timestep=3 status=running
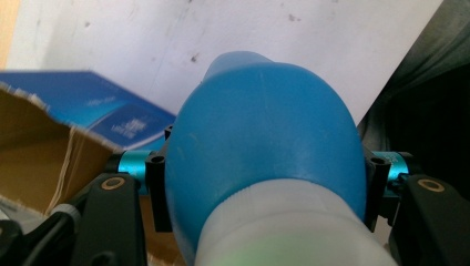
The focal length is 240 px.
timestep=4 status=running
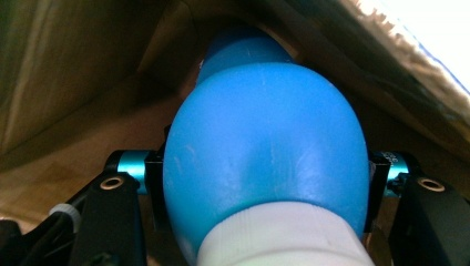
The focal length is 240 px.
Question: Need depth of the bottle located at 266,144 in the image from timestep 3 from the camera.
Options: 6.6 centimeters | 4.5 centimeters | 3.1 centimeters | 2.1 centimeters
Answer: 6.6 centimeters

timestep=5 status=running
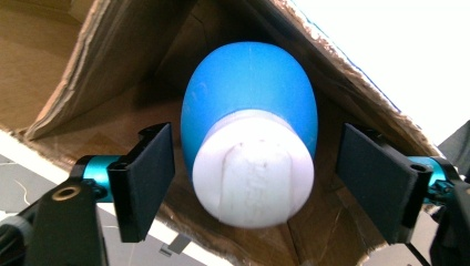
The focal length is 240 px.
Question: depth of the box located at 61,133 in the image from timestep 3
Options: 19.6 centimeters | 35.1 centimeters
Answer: 35.1 centimeters

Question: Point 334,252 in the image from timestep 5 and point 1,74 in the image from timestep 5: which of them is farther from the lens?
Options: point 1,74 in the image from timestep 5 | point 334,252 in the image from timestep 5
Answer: point 334,252 in the image from timestep 5

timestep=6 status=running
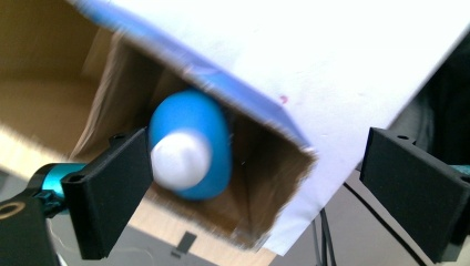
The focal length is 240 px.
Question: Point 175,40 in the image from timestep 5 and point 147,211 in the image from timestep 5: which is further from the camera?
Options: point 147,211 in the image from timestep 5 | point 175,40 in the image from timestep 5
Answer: point 175,40 in the image from timestep 5

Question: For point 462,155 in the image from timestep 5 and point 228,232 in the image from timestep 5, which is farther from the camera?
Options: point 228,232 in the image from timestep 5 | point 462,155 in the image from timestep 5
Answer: point 462,155 in the image from timestep 5

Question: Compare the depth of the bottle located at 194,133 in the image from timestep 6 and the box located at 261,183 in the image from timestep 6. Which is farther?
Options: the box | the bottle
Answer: the box

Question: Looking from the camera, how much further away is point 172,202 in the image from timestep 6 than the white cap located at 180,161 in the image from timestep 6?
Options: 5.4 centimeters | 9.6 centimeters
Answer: 5.4 centimeters

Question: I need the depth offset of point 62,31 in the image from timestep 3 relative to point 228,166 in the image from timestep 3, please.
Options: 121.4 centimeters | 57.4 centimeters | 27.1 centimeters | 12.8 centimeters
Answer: 27.1 centimeters

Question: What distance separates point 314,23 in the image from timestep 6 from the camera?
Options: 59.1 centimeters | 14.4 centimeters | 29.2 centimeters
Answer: 29.2 centimeters

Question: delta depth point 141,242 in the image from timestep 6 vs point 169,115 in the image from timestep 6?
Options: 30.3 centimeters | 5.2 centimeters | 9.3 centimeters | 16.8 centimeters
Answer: 30.3 centimeters

